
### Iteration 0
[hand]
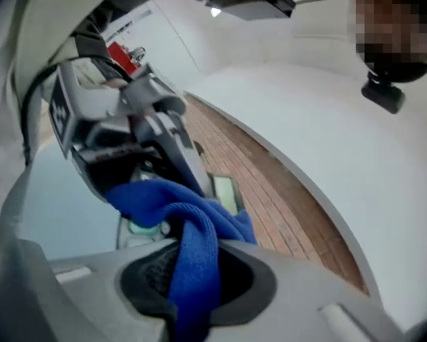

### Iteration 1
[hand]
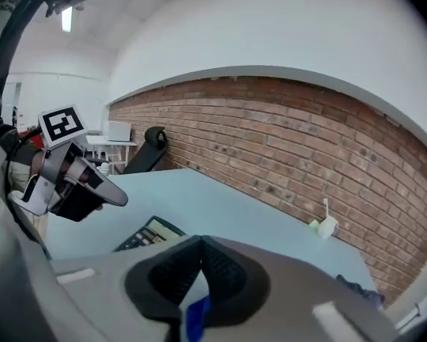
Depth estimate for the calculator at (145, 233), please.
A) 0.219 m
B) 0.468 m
A
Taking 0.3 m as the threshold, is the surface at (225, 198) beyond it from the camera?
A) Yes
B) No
A
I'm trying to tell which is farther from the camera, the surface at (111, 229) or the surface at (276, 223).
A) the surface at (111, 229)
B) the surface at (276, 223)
B
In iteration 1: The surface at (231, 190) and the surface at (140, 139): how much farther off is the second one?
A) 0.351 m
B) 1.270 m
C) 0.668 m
C
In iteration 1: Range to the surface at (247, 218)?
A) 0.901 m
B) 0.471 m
B
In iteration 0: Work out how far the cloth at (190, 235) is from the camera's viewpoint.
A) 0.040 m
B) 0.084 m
B
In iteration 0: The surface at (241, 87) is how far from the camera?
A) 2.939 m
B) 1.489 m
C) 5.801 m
B
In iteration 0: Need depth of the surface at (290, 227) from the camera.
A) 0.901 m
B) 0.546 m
B
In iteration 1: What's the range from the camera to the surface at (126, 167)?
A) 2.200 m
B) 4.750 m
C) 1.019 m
C
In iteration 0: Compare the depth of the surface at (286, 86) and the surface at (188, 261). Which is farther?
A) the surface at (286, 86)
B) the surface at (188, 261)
A
